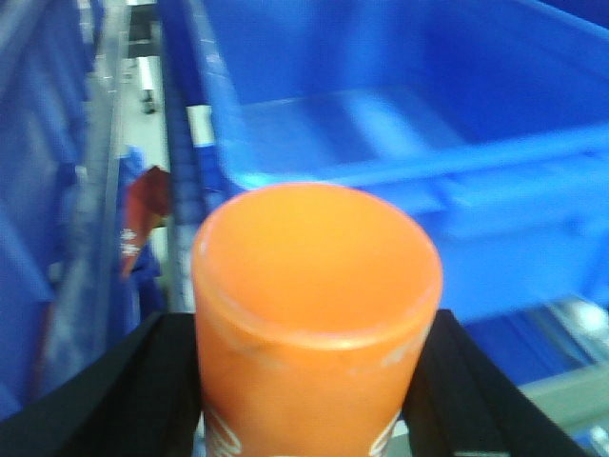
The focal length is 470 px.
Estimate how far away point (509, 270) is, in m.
0.301
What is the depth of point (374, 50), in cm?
62.3
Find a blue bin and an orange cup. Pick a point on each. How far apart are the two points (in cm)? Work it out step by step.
Blue bin: pixel (400, 144), depth ≈ 55.1 cm
Orange cup: pixel (314, 305), depth ≈ 7.8 cm
Difference in the image plane ≈ 15.0 cm
Depth difference = 55.1 − 7.8 = 47.3 cm
Straight-line distance = √(difference in the image plane² + depth difference²) = √(15.0² + 47.3²) = 49.6 cm
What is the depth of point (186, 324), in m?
0.104
